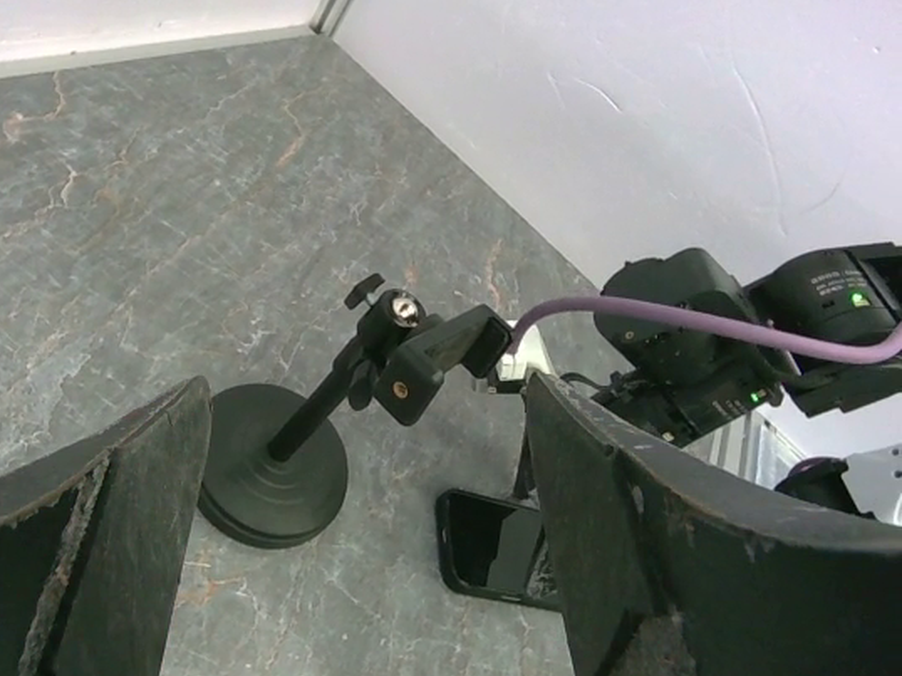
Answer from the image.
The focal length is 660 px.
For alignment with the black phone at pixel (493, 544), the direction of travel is right.
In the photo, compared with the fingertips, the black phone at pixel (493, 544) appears lower.
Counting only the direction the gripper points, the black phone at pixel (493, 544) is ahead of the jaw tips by 9.1 cm.
